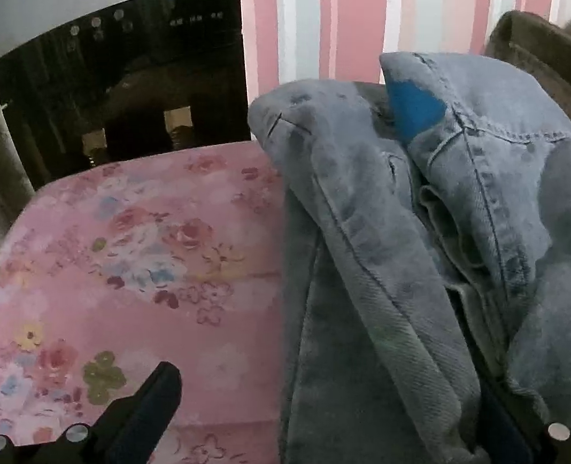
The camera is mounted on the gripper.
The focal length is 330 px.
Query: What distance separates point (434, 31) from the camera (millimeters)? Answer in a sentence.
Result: Point (434, 31) is at a depth of 631 millimeters.
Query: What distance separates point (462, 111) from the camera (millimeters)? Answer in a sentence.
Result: Point (462, 111) is at a depth of 148 millimeters.
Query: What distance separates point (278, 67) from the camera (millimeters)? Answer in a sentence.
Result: Point (278, 67) is at a depth of 675 millimeters.
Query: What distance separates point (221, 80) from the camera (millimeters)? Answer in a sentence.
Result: Point (221, 80) is at a depth of 399 millimeters.
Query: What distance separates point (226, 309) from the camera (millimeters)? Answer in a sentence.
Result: Point (226, 309) is at a depth of 169 millimeters.
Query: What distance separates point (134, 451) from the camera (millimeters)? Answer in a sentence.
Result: Point (134, 451) is at a depth of 66 millimeters.
